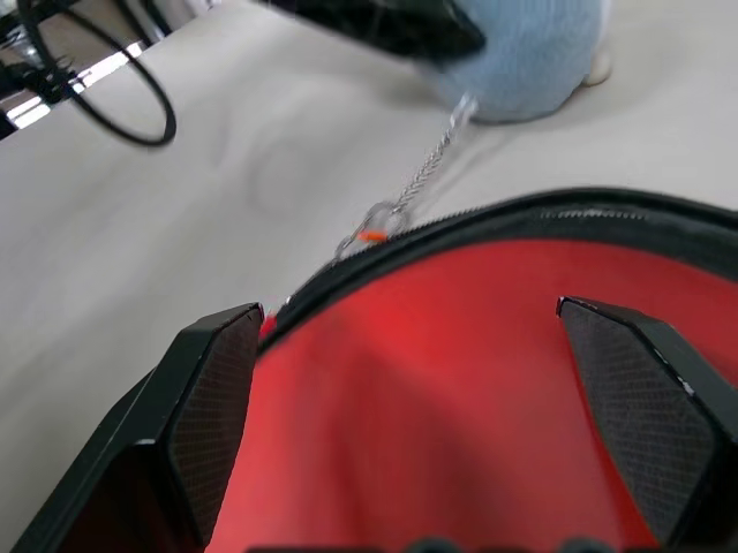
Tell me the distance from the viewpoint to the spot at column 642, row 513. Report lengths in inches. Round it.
3 inches
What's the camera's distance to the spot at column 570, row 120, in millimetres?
179 millimetres
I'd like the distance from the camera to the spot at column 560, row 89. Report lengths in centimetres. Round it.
18 centimetres
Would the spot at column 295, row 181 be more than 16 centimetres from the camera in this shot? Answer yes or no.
yes
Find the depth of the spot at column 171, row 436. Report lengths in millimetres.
60 millimetres
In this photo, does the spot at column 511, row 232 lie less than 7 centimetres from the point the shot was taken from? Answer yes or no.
no
